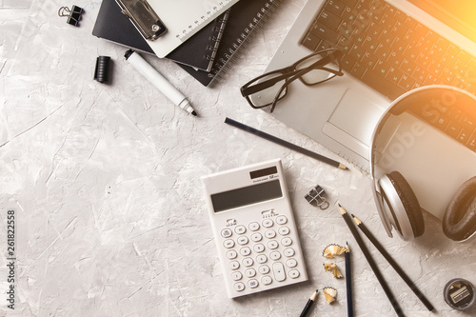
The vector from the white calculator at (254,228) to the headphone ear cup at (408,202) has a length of 8 inches.
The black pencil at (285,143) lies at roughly 37 inches from the camera.
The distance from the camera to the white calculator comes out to 36 inches.
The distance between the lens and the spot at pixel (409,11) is 34 inches.
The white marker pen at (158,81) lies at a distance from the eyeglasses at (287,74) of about 7 inches.
